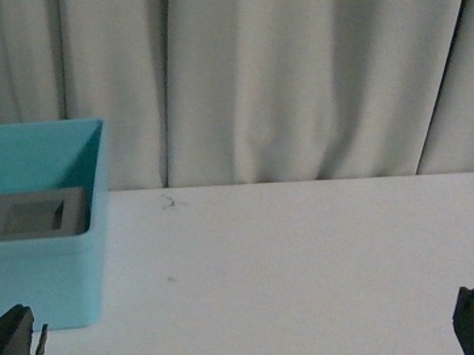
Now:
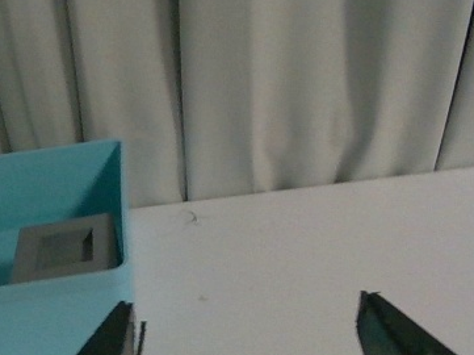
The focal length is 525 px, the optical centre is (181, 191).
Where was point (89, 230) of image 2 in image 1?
[61, 202]
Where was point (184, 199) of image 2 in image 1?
[164, 185]
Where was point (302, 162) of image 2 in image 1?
[284, 156]
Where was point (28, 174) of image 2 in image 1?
[8, 147]
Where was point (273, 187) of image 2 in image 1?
[254, 179]
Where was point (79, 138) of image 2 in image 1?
[62, 117]
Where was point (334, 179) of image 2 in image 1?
[315, 176]
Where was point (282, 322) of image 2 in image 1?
[249, 307]
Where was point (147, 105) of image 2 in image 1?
[132, 86]
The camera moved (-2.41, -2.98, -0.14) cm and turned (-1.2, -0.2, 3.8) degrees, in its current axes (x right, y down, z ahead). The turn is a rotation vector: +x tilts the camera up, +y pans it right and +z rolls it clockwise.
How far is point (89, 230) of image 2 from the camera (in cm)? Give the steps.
In image 1: (61, 202)
Lens distortion: small
Corrected for the turn = (61, 202) rotated by (1.2, 0.2, -3.8) degrees = (64, 199)
Shift in y = 199 − 230 = -31 px
Pixels from centre = 199 − 191 = 8 px
Depth = (focal length × move down − pixels from centre × move ahead) ÷ shift = (525 × (-2.98) − 8 × (-0.14)) ÷ (-31) = (-1564.5 − (-1.12)) ÷ (-31) = -1563.38 ÷ (-31) = 50.4 cm
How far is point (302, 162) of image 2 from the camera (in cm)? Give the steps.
In image 1: (284, 156)
Lens distortion: small
Corrected for the turn = (284, 156) rotated by (1.2, 0.2, -3.8) degrees = (283, 138)
Shift in y = 138 − 162 = -24 px
Pixels from centre = 138 − 191 = -53 px
Depth = (focal length × move down − pixels from centre × move ahead) ÷ shift = (525 × (-2.98) − (-53) × (-0.14)) ÷ (-24) = (-1564.5 − 7.42) ÷ (-24) = -1571.92 ÷ (-24) = 65.5 cm
